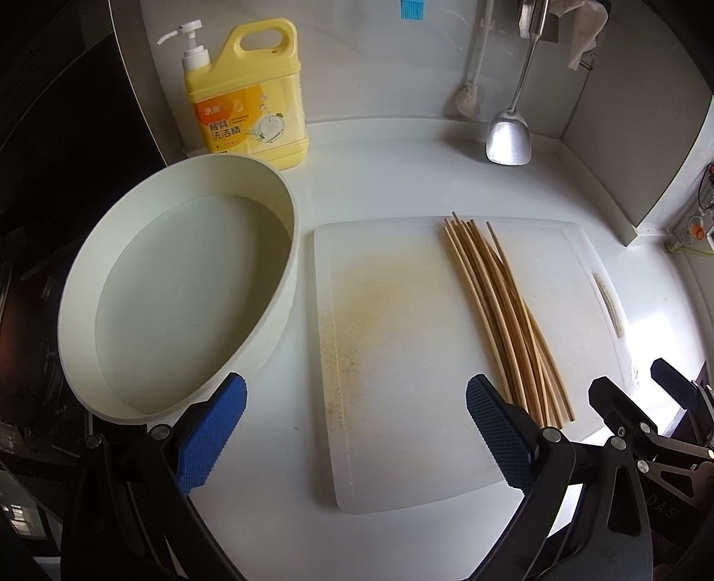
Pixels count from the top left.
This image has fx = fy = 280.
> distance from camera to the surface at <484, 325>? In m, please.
0.229 meters
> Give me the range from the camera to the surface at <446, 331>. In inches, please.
9.0 inches
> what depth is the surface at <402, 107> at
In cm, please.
36.2 centimeters
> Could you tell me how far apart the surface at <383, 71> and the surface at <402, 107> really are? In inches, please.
3.0 inches
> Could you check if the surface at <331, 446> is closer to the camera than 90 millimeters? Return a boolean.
false
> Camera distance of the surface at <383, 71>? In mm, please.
301 millimeters
